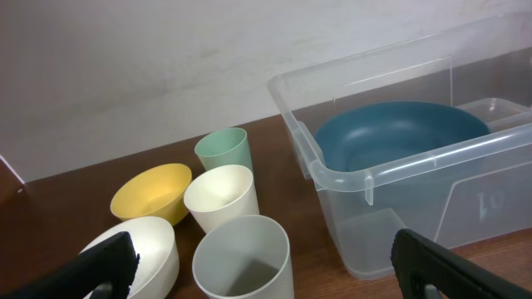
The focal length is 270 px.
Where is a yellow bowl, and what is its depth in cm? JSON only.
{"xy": [148, 196], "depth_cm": 43.0}
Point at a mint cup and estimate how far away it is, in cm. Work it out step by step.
Position in the image: (214, 144)
Opposite edges: (194, 149), (248, 149)
Size in the image = 248 - 194 = 54 px
True size: about 7.7 cm
Distance from the camera = focal length * true size / size in the image = 270 * 7.7 / 54 = 38.5 cm
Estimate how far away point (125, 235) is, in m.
0.090
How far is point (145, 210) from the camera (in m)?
0.416
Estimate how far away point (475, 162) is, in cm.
18.7
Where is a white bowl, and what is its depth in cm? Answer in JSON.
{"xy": [150, 229], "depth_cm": 32.7}
